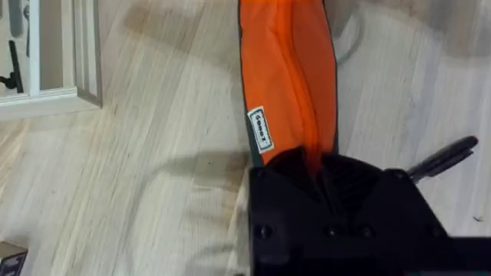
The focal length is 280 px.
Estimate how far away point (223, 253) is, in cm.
26.4
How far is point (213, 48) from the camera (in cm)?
29.6
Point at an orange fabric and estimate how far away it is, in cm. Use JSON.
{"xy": [288, 58], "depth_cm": 20.2}
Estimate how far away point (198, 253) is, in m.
0.265
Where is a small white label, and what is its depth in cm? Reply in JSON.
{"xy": [256, 113], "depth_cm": 23.5}
